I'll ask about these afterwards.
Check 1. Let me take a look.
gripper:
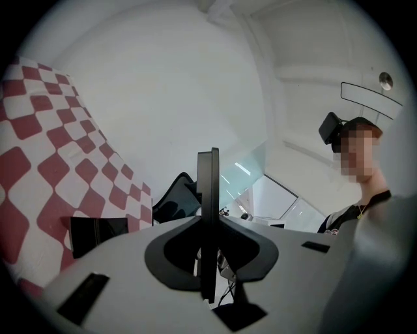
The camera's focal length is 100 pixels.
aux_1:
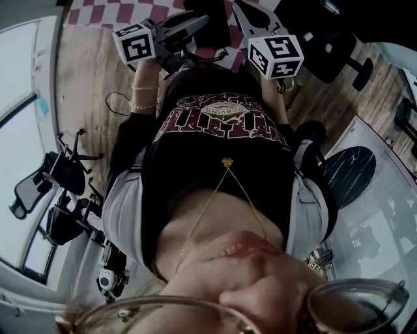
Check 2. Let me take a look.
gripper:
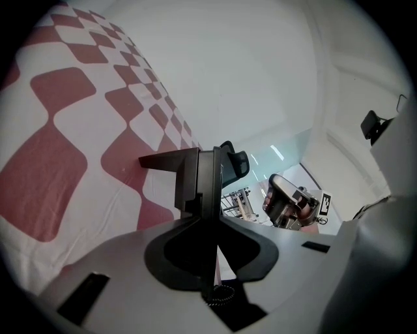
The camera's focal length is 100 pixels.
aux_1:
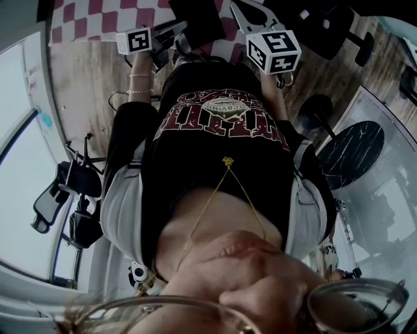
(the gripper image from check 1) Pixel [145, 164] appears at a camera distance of 987mm.
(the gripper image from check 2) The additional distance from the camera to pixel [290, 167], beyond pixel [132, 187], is 1594mm.
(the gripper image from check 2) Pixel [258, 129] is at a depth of 1128mm.
